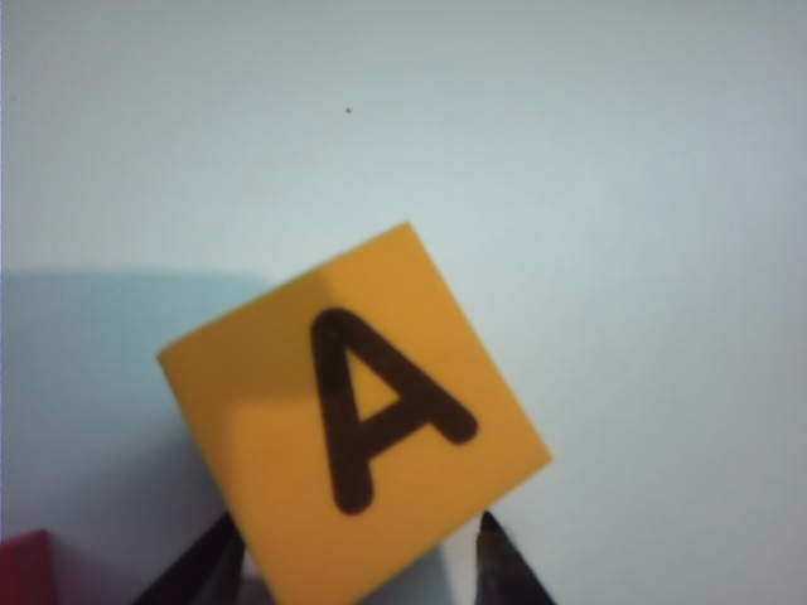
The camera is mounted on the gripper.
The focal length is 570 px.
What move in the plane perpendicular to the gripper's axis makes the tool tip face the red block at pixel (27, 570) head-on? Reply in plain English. About 67 millimetres left and 21 millimetres down.
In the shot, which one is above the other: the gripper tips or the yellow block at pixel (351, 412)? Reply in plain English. The yellow block at pixel (351, 412) appears above the gripper tips in the shot.
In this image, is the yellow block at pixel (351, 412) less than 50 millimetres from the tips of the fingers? Yep.
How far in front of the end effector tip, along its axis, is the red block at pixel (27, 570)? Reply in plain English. 7 millimetres ahead.
